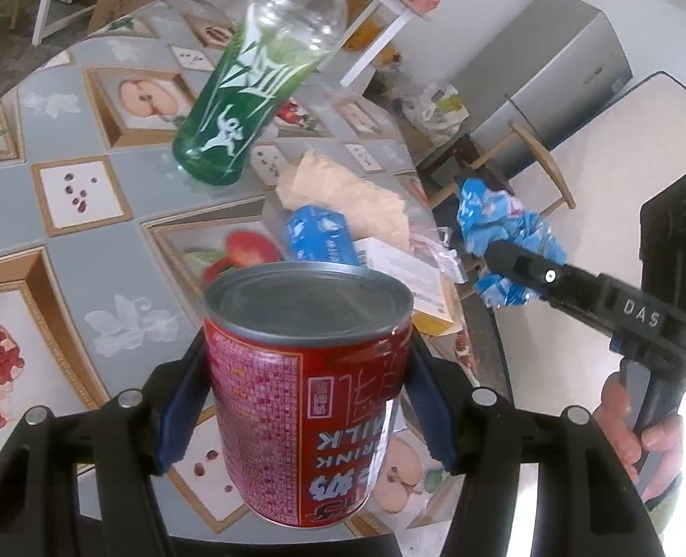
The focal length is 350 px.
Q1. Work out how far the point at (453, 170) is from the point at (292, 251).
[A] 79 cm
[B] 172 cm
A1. B

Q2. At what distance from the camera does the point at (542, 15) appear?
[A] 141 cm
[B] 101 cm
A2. A

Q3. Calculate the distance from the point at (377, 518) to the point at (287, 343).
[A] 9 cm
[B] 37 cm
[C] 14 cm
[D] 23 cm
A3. D

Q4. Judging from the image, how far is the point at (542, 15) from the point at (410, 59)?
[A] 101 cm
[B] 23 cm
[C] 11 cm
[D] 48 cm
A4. A

